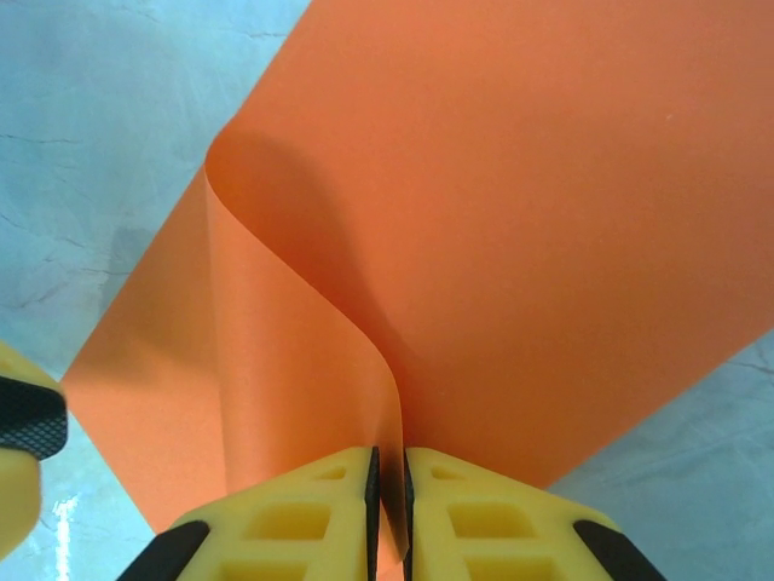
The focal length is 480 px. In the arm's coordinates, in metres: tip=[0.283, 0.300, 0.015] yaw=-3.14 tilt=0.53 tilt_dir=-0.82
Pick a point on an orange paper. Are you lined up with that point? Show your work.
Orange paper: at (509, 199)
Where the gripper would land: (388, 471)
Offset right in the image ≈ 0.022 m
Offset up in the image ≈ 0.051 m
Image right, in the arm's axes = (cos(yaw), sin(yaw)) = (cos(-3.14), sin(-3.14)) = (-1.000, -0.002)
Image up, in the arm's axes = (-sin(yaw), cos(yaw)) = (0.002, -1.000)
Move = offset right · image right + offset up · image up = 0.022 · (-1.000, -0.002) + 0.051 · (0.002, -1.000) = (-0.022, -0.051) m
Goal = tip + move = (0.283, 0.300) + (-0.022, -0.051) = (0.261, 0.249) m
Length of the move = √((-0.022)² + (-0.051)²) = 0.056 m
Lined up (within 0.02 m)? 0.056 ≥ 0.02, so no
